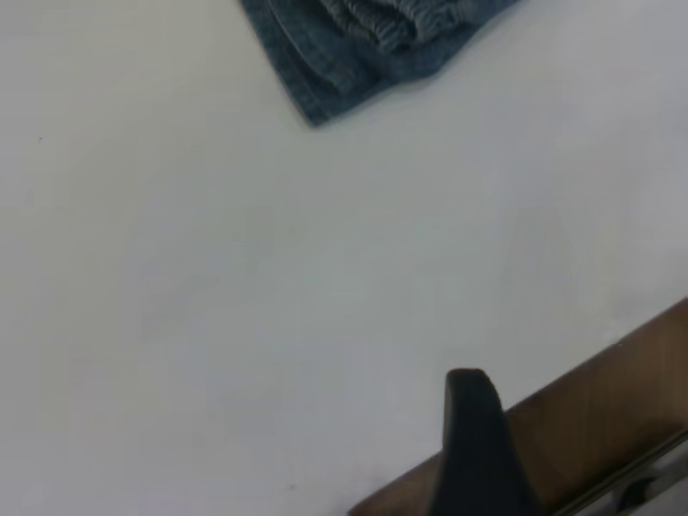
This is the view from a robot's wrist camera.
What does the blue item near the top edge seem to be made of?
It seems to be made of denim or a similar woven cloth.
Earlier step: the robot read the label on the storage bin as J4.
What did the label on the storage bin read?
The label on the storage bin read J4.
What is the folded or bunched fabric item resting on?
A white surface
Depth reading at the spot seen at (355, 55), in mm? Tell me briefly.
Approximately 555 millimetres.
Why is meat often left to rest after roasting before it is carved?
Resting lets the juices settle so that less of them run out when it is cut.
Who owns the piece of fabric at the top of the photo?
Can't tell from the photo
